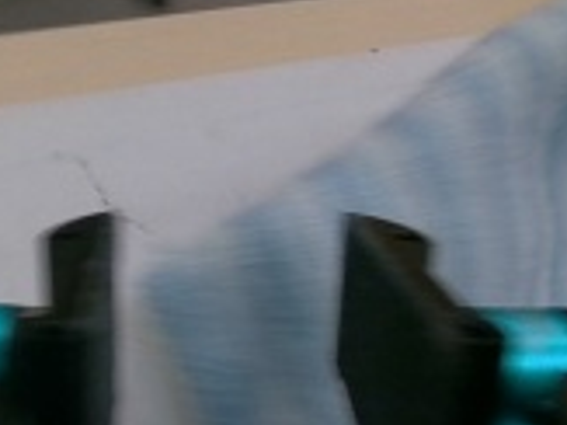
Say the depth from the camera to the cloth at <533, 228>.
around 20.9 centimeters
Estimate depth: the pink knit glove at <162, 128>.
not in frame
